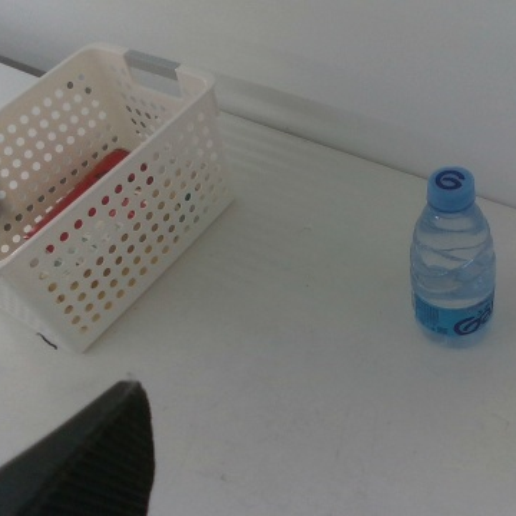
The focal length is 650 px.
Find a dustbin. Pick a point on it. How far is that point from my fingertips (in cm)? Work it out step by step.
Where the fingertips would meet: pixel (344, 436), depth ≈ 11.9 cm
Dustbin: pixel (144, 202), depth ≈ 57.2 cm
Ahead = object depth − fingertip depth = 57.2 − 11.9 = 45.3 cm
Right of the fingertips ≈ -14.9 cm
Down from the fingertips ≈ -8.4 cm
Distance = √(ahead² + right² + down²) = √(45.3² + (-14.9)² + (-8.4)²) = 48.4 cm
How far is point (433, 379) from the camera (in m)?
0.523
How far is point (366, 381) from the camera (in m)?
0.529
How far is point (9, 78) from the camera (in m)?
0.938
